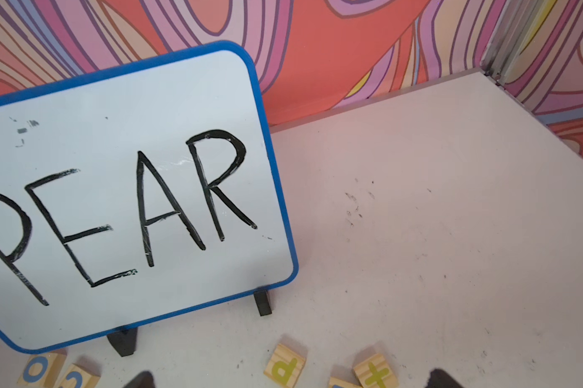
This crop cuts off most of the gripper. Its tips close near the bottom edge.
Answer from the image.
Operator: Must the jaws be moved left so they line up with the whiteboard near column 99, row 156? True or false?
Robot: True
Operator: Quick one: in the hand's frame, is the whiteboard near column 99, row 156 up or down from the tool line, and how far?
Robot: Up: 1.4 inches
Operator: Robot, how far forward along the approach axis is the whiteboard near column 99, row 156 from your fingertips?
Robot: 6.0 inches
